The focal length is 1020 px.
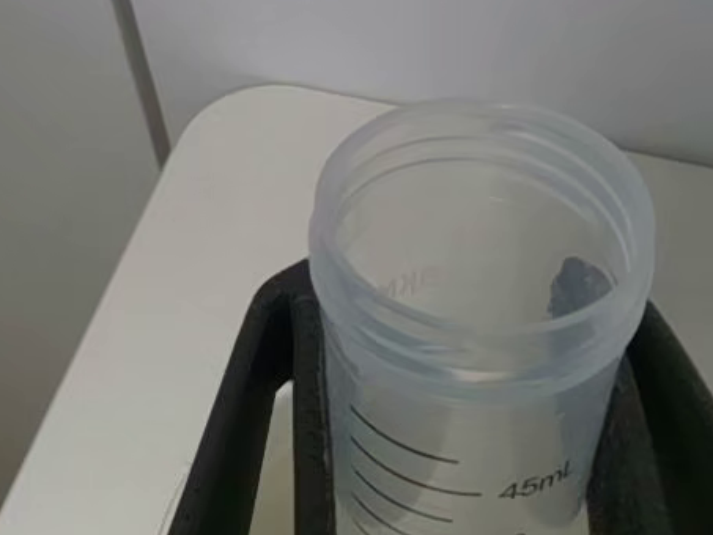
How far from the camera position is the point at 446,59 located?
11.76 inches

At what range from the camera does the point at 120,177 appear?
40.2 centimetres

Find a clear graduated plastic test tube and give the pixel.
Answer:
[472, 397]

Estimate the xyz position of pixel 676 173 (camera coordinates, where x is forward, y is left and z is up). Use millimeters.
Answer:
(304, -95, 28)

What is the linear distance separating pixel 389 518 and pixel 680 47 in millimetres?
198

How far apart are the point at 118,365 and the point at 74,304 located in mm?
252

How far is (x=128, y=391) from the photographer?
0.274 metres

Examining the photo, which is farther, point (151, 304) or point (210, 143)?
point (210, 143)

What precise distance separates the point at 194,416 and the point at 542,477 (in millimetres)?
175

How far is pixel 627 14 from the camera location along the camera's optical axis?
0.880ft

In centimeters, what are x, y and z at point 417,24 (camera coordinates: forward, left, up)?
(29.1, -1.7, 6.8)

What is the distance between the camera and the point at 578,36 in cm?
27.8

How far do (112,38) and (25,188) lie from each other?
12.7 centimetres

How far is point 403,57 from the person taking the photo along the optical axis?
0.994 feet

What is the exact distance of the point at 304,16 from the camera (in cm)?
30.0

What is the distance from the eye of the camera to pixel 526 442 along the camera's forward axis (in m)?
0.103

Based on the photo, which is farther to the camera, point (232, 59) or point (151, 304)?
point (232, 59)
